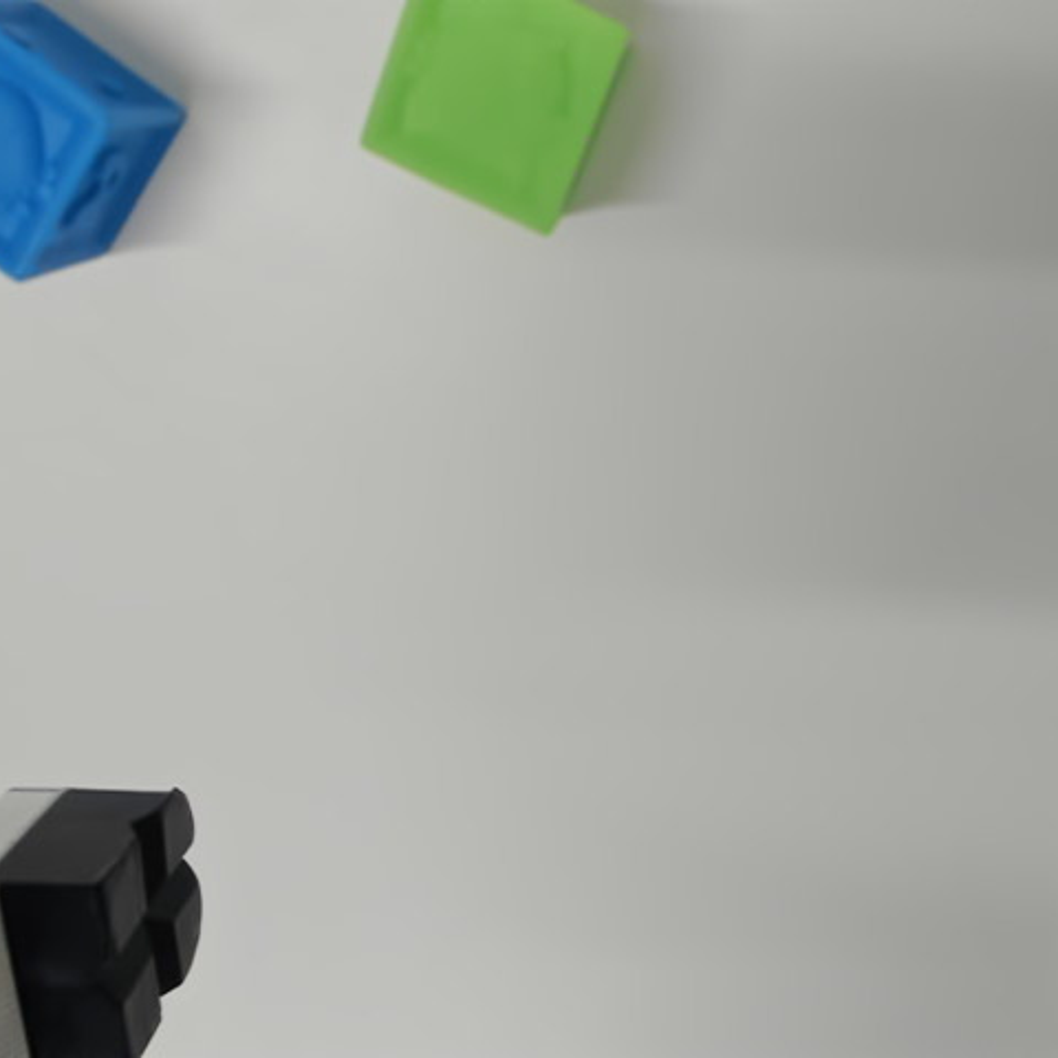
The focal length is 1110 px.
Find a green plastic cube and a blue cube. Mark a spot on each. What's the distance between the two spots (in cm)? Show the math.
Green plastic cube: pixel (494, 89), depth ≈ 28.4 cm
Blue cube: pixel (54, 133), depth ≈ 28.9 cm
Difference in the image plane ≈ 11.4 cm
Depth difference = 28.9 - 28.4 = 0.5 cm
Distance = √(difference in the image plane² + depth difference²) = √(11.4² + 0.5²) = 11.4 cm
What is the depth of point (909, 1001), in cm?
45.6
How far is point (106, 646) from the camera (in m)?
0.395
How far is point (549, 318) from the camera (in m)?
0.357
